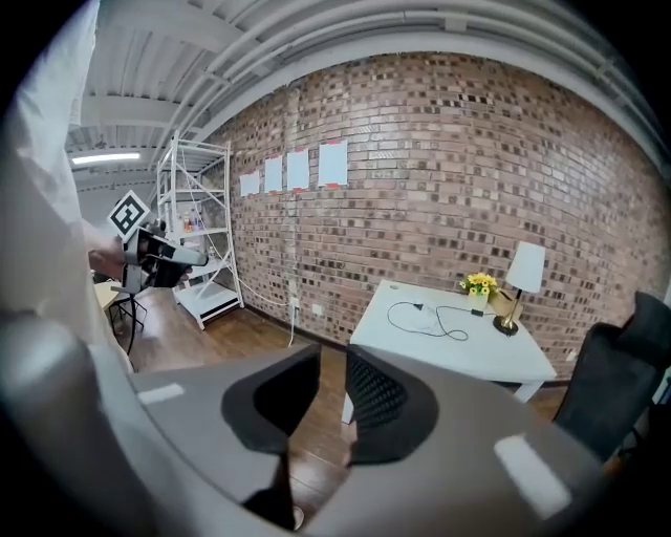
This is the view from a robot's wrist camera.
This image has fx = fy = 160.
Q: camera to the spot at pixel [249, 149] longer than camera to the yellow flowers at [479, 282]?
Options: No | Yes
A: Yes
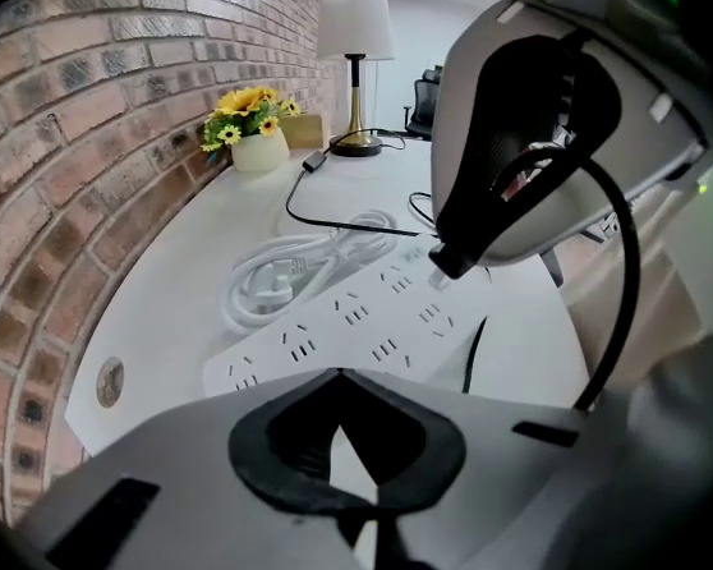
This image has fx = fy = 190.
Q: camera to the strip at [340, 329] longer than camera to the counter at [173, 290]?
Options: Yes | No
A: No
